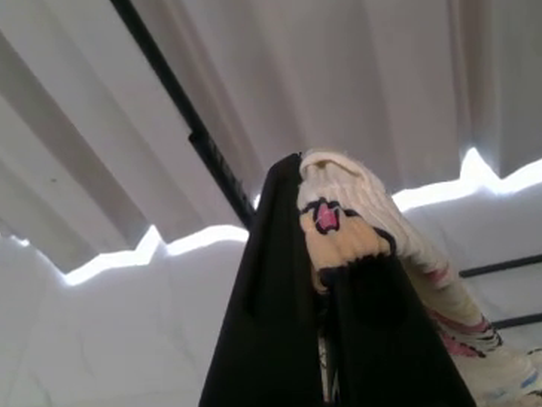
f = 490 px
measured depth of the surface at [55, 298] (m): 1.55
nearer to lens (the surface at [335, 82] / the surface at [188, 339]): surface at [335, 82]
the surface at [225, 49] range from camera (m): 1.05
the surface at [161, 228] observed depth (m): 1.53
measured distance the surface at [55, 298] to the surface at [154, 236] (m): 0.37
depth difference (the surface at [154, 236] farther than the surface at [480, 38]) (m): 0.54
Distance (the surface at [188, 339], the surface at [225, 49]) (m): 0.77
